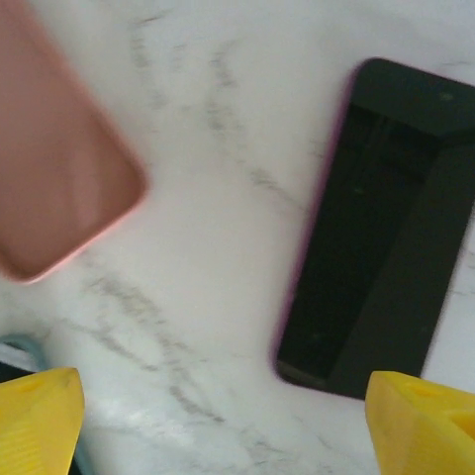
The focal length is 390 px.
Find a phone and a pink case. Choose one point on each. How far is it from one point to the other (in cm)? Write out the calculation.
Phone: at (417, 136), depth ≈ 16.7 cm
Pink case: at (8, 139), depth ≈ 16.1 cm
Difference across the image ≈ 17.3 cm
Depth difference = 16.7 - 16.1 = 0.6 cm
Straight-line distance = √(difference across the image² + depth difference²) = √(17.3² + 0.6²) = 17.3 cm
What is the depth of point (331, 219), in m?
0.169
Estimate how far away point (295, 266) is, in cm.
17.7
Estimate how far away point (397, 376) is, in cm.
8.5
